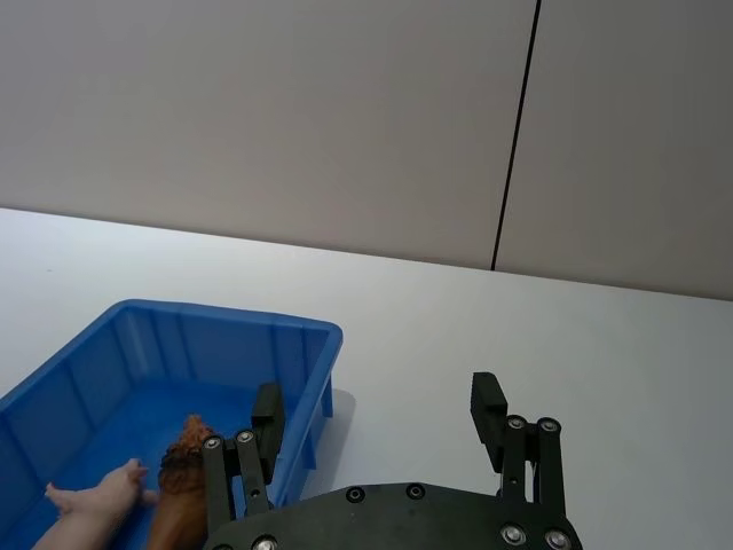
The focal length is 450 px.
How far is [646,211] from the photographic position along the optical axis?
461 millimetres

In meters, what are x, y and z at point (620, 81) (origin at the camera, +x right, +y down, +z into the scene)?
(0.236, -0.180, 0.414)

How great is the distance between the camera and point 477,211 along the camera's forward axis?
0.51m

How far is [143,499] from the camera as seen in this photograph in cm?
27.2

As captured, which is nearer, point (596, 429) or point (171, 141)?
point (596, 429)

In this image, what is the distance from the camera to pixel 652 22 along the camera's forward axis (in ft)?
1.27

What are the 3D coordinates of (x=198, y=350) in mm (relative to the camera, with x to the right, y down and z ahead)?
(-128, 57, 347)

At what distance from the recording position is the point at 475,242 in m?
0.53

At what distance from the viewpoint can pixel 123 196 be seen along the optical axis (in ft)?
2.00

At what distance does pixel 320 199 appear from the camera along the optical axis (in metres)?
0.55

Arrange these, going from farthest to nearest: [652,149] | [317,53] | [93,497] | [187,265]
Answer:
[187,265] → [317,53] → [652,149] → [93,497]

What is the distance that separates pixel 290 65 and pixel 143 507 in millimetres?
429

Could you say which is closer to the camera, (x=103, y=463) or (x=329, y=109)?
(x=103, y=463)

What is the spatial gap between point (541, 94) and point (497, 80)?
0.145ft

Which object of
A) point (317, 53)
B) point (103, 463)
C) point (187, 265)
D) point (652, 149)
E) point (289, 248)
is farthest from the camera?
point (289, 248)

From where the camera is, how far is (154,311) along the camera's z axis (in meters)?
0.34

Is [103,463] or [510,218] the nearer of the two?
[103,463]

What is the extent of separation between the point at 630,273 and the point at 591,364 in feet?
0.53

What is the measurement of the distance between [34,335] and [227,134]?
292 millimetres

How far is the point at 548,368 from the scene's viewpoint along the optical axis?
39.2cm

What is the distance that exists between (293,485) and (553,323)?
0.997 ft

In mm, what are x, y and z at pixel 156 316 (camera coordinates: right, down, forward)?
(-158, 31, 339)

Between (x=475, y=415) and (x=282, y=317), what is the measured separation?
7.46 inches
